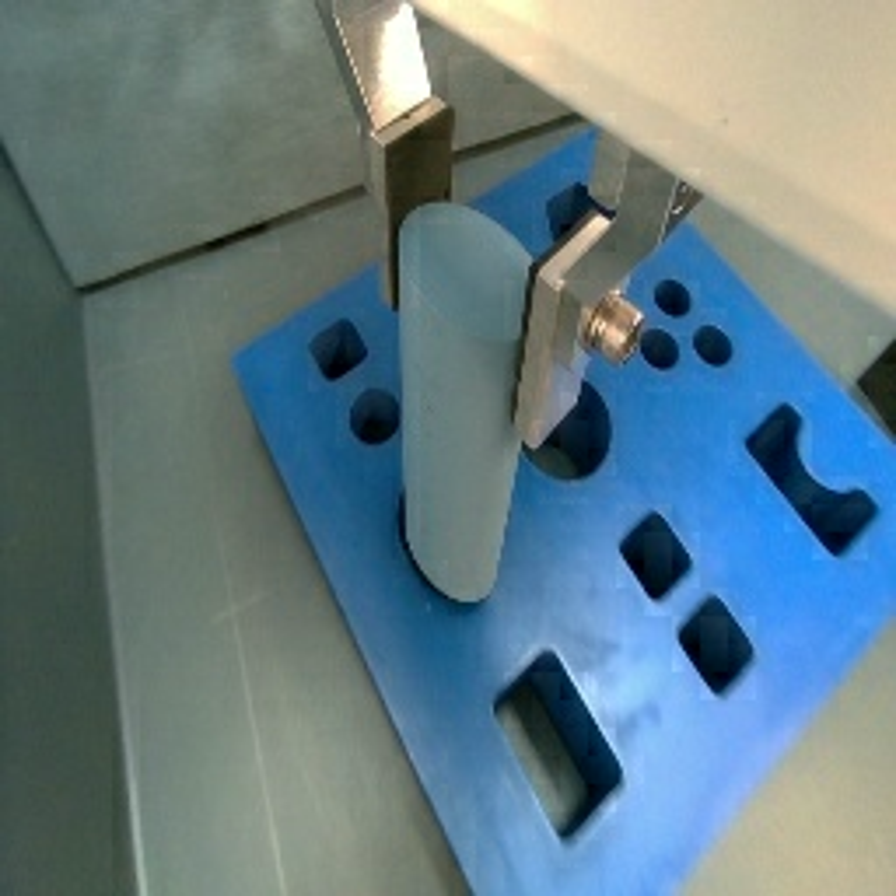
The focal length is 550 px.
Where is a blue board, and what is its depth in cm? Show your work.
Pixel: (680, 607)
Endpoints: (365, 651), (863, 420)
Apparent size = √((863 - 365)² + (651 - 420)²) = 549 px
True size ≈ 23.3 cm
Distance = focal length · true size / apparent size = 550 · 23.3 / 549 = 23.3 cm
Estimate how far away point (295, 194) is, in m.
0.349
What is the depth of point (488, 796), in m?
0.187
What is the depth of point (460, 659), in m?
0.204
